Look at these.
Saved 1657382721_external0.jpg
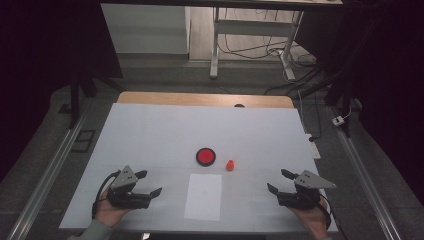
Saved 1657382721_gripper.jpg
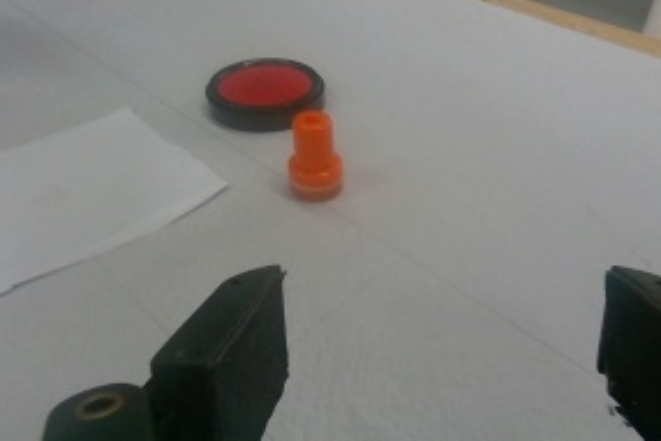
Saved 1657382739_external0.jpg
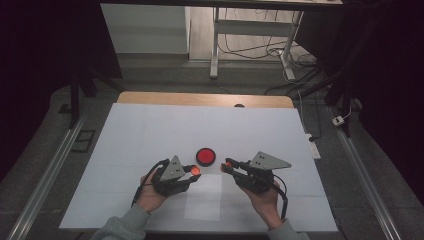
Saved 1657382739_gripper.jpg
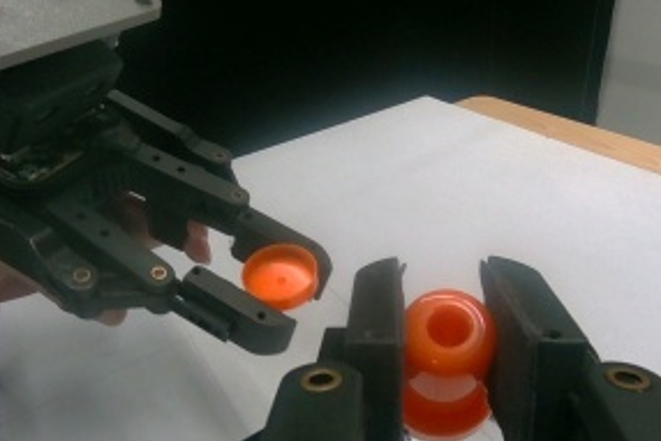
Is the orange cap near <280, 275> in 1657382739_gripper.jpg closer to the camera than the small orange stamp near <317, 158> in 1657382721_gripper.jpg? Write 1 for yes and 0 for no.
1
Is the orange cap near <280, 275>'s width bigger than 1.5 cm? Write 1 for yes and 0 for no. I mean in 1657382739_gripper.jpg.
1
